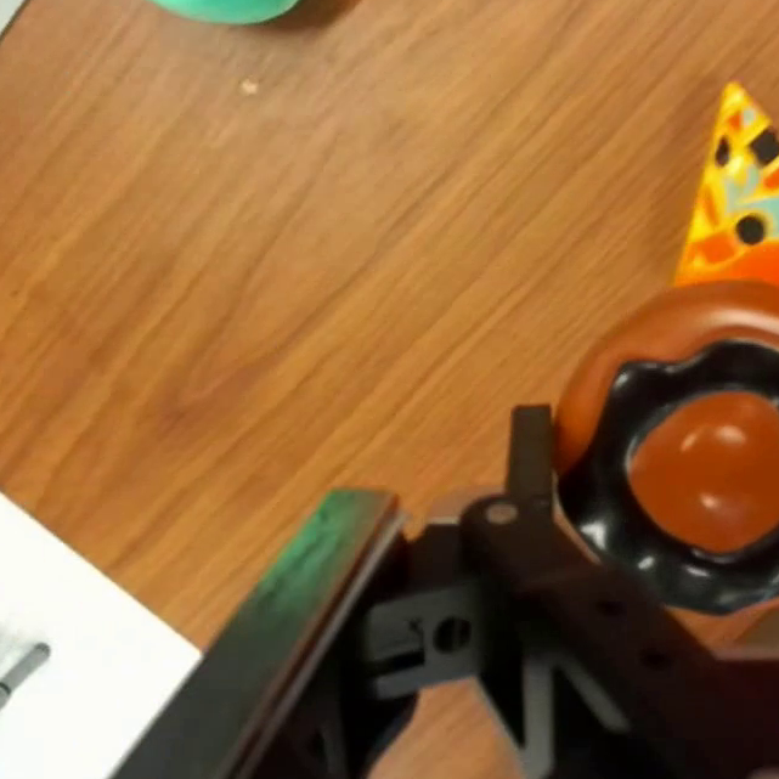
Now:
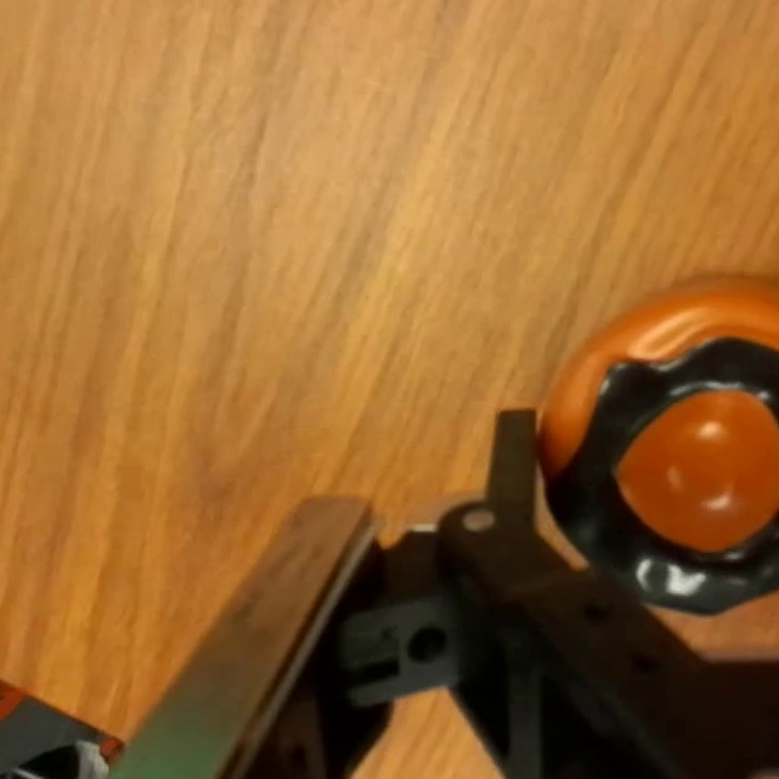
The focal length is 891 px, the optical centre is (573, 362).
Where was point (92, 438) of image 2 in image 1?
[105, 358]
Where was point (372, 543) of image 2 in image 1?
on the gripper
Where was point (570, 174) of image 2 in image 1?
[438, 322]
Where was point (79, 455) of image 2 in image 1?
[92, 365]
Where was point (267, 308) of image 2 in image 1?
[245, 326]
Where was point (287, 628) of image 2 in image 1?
on the gripper
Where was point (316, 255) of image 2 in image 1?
[284, 310]
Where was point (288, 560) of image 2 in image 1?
on the gripper
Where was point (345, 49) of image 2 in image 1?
[340, 214]
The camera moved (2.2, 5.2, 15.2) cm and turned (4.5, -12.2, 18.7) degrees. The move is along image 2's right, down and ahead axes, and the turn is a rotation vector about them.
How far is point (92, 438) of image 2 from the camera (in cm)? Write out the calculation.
In image 1: (105, 358)
Lens distortion: small
With the camera's turn undone = (105, 358) rotated by (-4.5, 12.2, -18.7) degrees = (352, 535)
Disparity in x = 352 − 92 = 260 px
Pixels from centre = 352 − 573 = -221 px
Depth = (focal length × move right − pixels from centre × move ahead) / disparity = (891 × 2.2 − (-221) × 15.2) / 260 = (1960.2 − (-3359.2)) / 260 = 5319.4 / 260 = 20.5 cm
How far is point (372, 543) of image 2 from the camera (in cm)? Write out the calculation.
In image 1: it moves with the camera, so can't triangulate
Depth ≈ 11.7 cm
